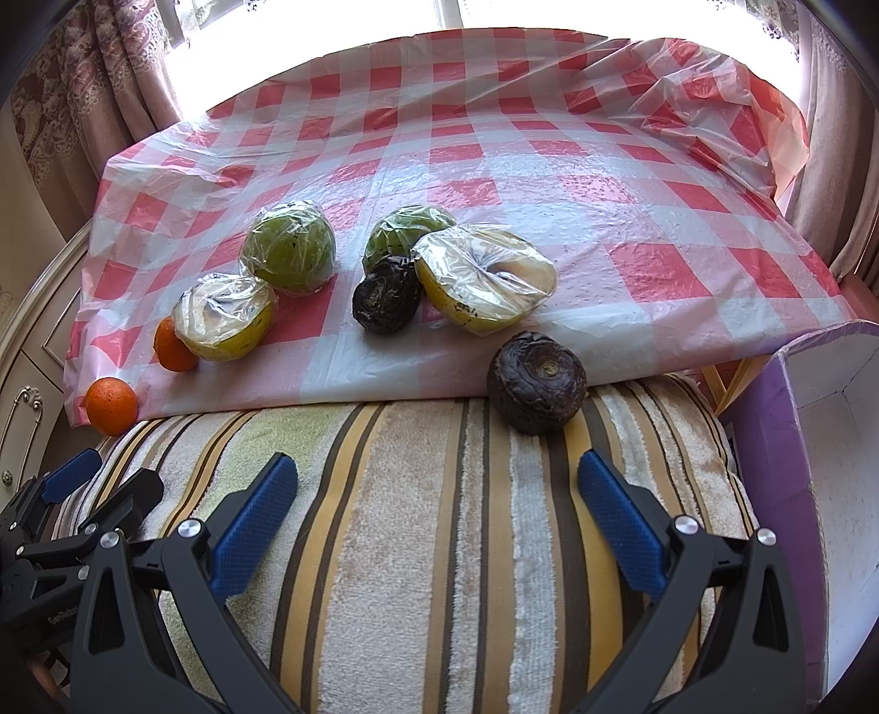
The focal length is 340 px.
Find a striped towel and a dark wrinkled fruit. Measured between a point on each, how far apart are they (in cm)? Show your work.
Striped towel: pixel (438, 568), depth ≈ 7.9 cm
Dark wrinkled fruit: pixel (535, 380), depth ≈ 12.1 cm
Offset in the image plane ≈ 6.0 cm
Depth offset = 12.1 - 7.9 = 4.2 cm
Straight-line distance = √(offset in the image plane² + depth offset²) = √(6.0² + 4.2²) = 7.3 cm
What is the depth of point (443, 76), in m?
0.43
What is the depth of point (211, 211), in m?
0.37
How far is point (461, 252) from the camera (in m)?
0.15
